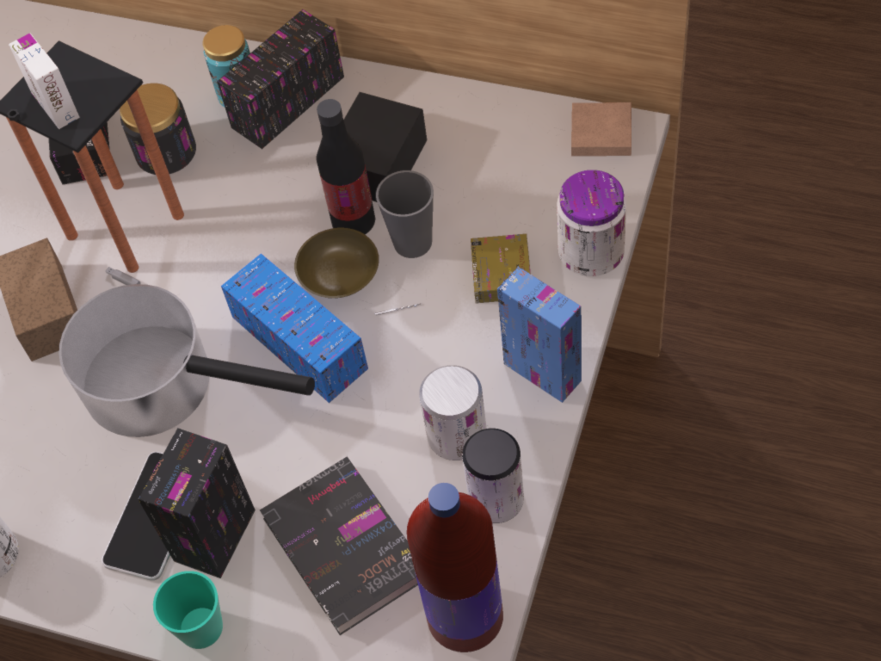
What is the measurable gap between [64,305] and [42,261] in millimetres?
81

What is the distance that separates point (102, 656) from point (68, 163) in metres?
0.845

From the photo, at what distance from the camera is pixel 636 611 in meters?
2.391

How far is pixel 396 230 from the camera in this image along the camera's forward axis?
1920 millimetres

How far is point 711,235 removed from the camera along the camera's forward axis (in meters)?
2.769

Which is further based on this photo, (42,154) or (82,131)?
(42,154)

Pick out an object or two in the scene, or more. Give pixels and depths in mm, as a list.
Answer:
- box (198, 503): 1626 mm
- book (342, 545): 1739 mm

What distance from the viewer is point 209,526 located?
5.496 ft

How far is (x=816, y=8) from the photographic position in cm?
304.8

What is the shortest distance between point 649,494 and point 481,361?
72.2 cm

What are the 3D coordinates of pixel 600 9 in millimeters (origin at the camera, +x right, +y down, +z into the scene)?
(210, -422, 1957)

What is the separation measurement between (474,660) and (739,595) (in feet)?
2.762

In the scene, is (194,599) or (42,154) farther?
(42,154)

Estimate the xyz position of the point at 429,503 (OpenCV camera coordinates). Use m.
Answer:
(-0.010, 0.167, 1.442)

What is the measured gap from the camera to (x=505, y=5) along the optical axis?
2005 mm

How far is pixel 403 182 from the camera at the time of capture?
193.4 centimetres

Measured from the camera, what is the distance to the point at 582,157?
204.7cm

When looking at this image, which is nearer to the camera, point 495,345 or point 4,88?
point 495,345
